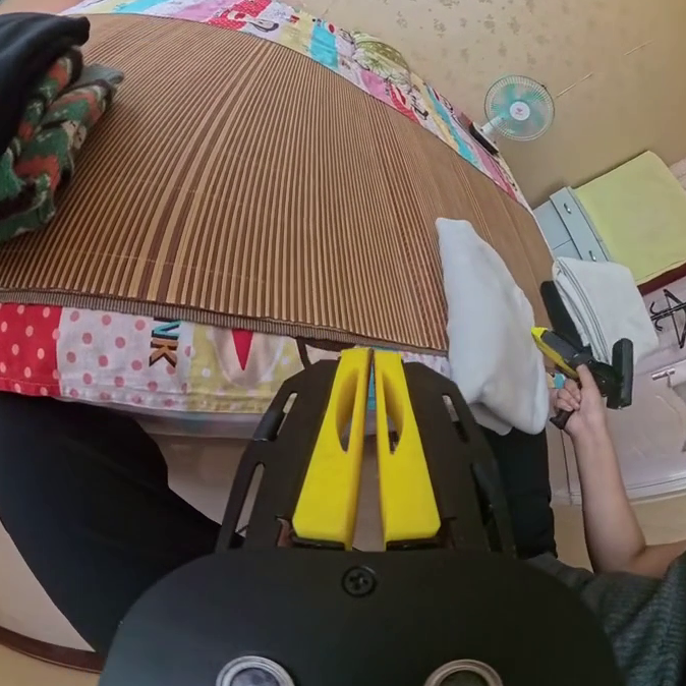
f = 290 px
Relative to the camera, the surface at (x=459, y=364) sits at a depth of 38.2 centimetres.
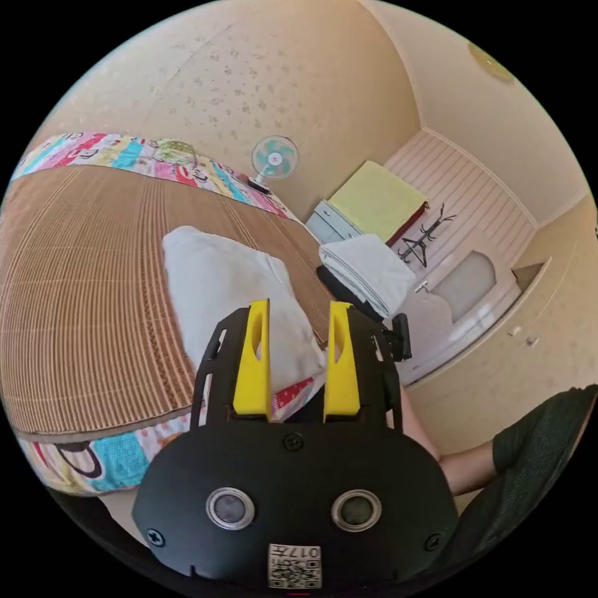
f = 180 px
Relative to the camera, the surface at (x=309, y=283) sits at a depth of 66.5 centimetres.
